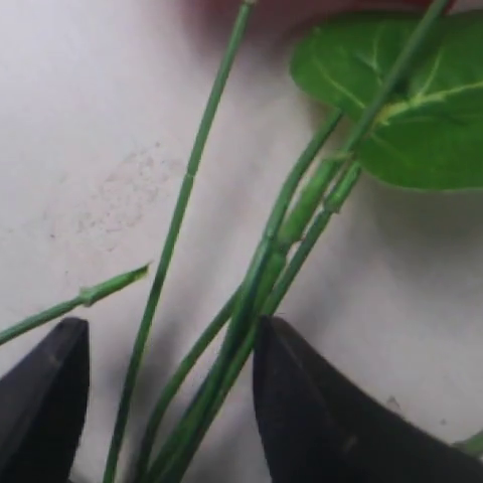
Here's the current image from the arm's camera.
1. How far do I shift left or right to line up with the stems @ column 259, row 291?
right: 2.4 cm
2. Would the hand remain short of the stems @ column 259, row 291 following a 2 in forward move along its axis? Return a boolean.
false
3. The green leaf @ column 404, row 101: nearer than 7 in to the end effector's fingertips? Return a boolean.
true
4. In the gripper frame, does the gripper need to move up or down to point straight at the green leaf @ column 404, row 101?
up
